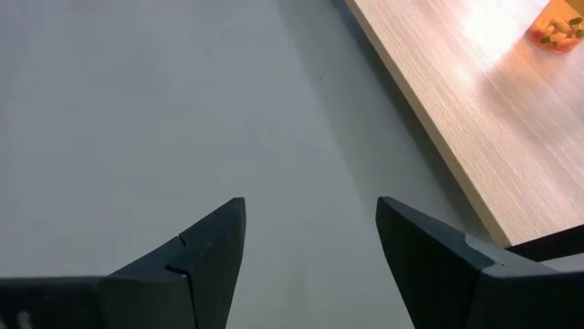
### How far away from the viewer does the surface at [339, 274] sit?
It's 207mm away.

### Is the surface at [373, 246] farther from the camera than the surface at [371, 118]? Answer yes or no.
no

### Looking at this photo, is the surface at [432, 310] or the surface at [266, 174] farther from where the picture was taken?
The surface at [266, 174], it's more distant.

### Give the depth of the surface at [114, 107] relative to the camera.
I'd say 270mm.

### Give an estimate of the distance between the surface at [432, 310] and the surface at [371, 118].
They're about 214mm apart.

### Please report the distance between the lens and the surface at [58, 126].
259mm from the camera.

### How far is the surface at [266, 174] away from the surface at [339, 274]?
They're about 95mm apart.

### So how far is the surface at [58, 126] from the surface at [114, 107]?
48mm or so.

